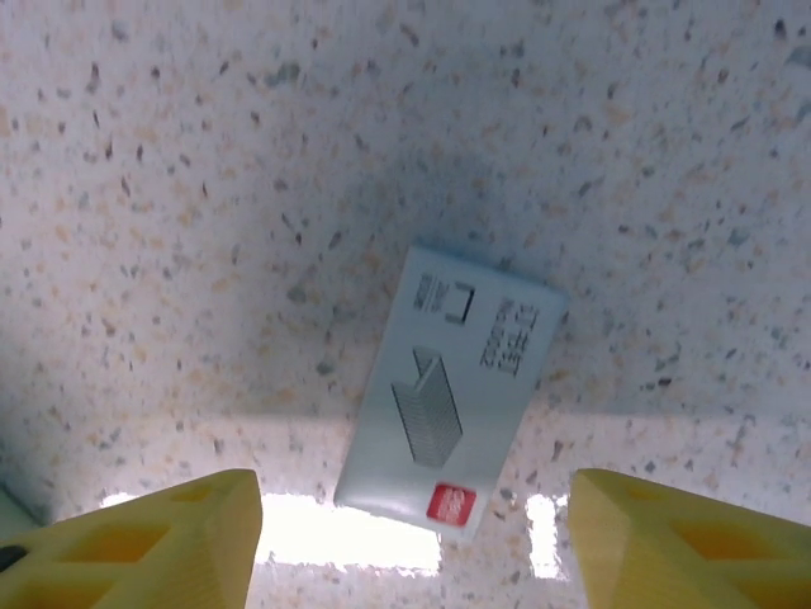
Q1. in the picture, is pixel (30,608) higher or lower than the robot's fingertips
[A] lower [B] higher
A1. [A] lower

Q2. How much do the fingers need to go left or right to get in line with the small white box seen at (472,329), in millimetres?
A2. 10 mm to the right

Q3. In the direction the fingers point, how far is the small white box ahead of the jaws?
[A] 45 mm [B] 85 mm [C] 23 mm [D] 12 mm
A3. [D] 12 mm

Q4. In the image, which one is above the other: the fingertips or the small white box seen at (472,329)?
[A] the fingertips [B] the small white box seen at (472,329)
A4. [B] the small white box seen at (472,329)

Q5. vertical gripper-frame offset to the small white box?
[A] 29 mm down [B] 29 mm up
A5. [B] 29 mm up

